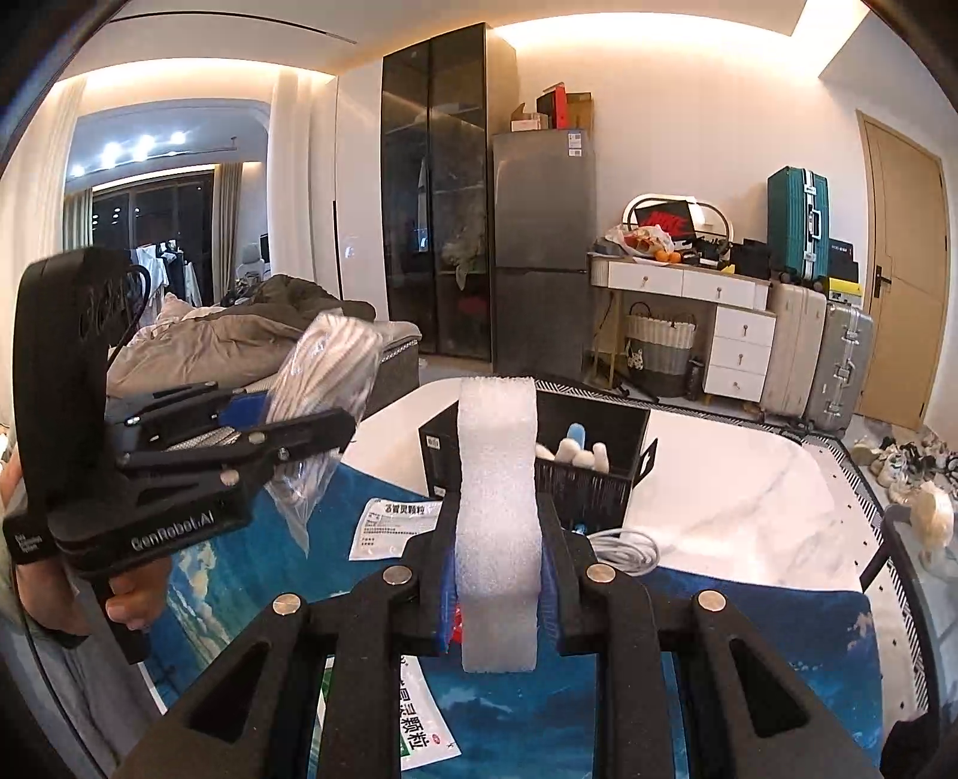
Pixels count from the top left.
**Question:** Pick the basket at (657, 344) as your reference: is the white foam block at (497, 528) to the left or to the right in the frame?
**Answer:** left

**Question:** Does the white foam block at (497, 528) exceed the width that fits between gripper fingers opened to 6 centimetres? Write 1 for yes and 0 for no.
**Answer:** 0

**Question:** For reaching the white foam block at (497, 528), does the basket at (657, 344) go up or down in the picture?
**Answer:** down

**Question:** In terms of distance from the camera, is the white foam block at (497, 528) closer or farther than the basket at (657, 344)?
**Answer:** closer

